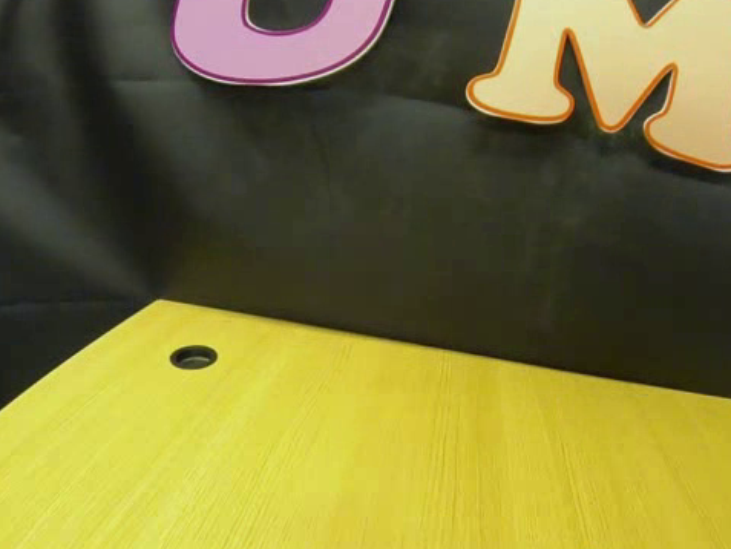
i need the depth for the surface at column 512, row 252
Around 588 millimeters.
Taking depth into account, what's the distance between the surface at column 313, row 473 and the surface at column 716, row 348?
Estimated: 587 millimeters.
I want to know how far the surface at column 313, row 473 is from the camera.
Around 388 millimeters.
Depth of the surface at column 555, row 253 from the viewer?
I'd say 575 millimeters.
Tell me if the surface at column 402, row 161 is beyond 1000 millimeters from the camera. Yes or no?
no
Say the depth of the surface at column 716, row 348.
That's 568 millimeters.
